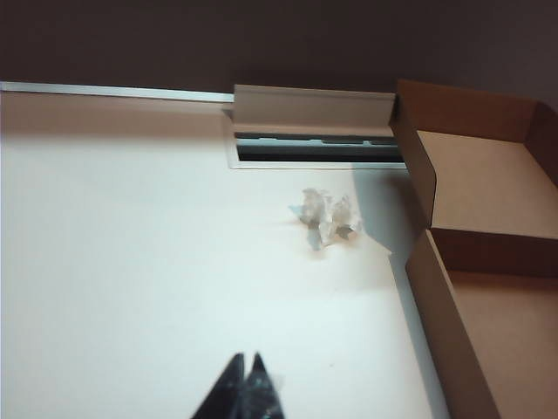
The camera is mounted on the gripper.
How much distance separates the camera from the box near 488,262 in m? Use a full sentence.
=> Along the camera's viewing axis, the box near 488,262 is 0.430 m out.
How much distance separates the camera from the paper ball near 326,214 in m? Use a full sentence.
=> The range from the camera to the paper ball near 326,214 is 0.446 m.
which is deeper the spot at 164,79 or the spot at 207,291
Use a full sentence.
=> Of the spot at 164,79 and the spot at 207,291, the one with the larger depth is the spot at 164,79.
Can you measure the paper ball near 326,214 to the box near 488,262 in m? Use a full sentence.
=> The paper ball near 326,214 and the box near 488,262 are 0.182 m apart.
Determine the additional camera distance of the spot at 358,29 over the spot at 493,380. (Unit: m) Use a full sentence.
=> From the viewpoint, the spot at 358,29 is farther than the spot at 493,380 by approximately 0.190 m.
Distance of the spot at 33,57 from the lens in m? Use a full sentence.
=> In camera coordinates, the spot at 33,57 has a depth of 0.501 m.
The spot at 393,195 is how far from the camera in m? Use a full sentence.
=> In this image, the depth of the spot at 393,195 is roughly 0.514 m.
